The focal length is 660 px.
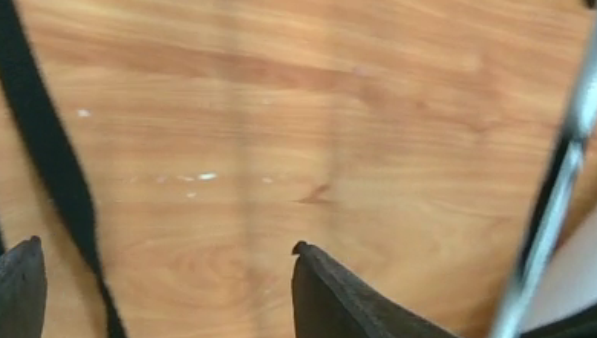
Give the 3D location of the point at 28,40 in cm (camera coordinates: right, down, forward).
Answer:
(-10.8, -5.2, 25.2)

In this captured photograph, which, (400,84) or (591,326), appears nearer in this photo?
(591,326)

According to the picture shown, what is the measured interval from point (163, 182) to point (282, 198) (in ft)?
0.243

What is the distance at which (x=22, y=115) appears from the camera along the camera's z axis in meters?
0.248

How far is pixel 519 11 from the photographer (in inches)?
20.77

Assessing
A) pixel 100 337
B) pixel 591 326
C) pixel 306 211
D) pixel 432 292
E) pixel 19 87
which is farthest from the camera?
pixel 432 292

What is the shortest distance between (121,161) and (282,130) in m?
0.098

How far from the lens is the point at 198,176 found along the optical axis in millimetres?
310

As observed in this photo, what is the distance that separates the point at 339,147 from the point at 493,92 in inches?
6.53

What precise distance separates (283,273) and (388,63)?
0.149 metres

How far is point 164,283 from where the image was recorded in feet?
0.962

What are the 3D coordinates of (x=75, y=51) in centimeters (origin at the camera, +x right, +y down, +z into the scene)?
(-9.4, -5.0, 26.8)

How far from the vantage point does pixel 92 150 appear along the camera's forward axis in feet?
0.889

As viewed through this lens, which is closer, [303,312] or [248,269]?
[303,312]

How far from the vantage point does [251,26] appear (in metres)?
0.338

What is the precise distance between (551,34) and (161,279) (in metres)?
0.399

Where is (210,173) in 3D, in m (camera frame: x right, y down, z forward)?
(-0.043, 0.002, 0.315)

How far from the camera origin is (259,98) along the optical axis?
0.339 m

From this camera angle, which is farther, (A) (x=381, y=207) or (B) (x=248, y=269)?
(A) (x=381, y=207)

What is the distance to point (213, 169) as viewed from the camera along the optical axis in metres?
0.316

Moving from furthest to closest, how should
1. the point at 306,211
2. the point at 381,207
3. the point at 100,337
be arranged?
the point at 381,207 → the point at 306,211 → the point at 100,337

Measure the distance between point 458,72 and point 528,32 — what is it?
0.101 metres

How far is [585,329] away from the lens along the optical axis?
0.199 meters
